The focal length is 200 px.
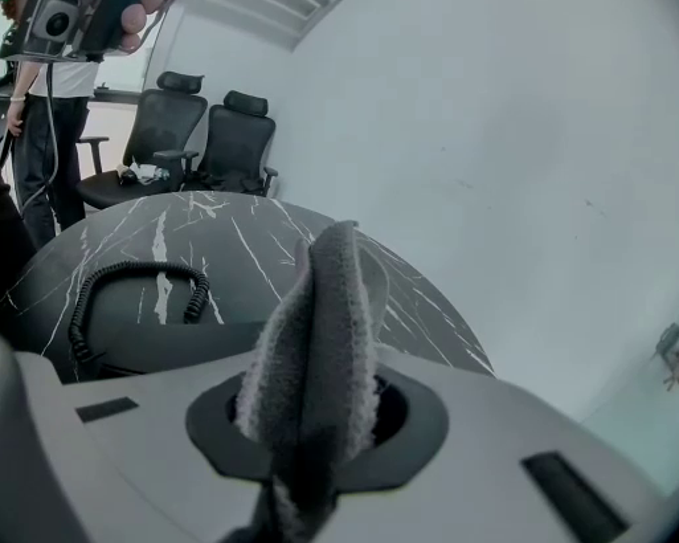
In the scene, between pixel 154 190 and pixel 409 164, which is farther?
pixel 154 190

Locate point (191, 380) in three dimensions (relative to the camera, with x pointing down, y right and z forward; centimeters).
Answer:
(4.4, -5.5, 6.1)

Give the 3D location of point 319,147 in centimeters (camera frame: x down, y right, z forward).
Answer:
(-68.7, -10.1, 97.6)

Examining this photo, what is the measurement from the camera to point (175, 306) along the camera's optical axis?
18.5 cm

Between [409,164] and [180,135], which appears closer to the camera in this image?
[409,164]

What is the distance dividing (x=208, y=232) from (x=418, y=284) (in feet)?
1.579

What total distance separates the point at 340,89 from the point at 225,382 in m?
1.252

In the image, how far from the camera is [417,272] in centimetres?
54.7

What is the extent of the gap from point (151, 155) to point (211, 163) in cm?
42.1

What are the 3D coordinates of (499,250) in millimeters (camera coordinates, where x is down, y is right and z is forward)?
(-47, 465, 500)

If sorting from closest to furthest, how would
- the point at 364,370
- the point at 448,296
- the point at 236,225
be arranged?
the point at 364,370, the point at 236,225, the point at 448,296

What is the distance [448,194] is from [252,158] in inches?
54.21

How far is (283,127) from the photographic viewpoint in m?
1.202

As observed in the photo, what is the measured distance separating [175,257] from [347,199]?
0.786 metres

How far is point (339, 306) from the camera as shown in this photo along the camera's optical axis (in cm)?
8.2

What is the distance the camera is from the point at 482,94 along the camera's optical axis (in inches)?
16.57

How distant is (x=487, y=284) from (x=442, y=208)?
0.277 m

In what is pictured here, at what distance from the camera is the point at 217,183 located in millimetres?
1086

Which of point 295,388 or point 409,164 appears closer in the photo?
point 295,388

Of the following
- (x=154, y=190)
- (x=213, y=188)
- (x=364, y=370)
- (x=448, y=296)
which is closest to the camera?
(x=364, y=370)

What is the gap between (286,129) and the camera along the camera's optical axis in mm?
1177

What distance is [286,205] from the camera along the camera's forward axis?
555 millimetres

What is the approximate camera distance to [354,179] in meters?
0.851
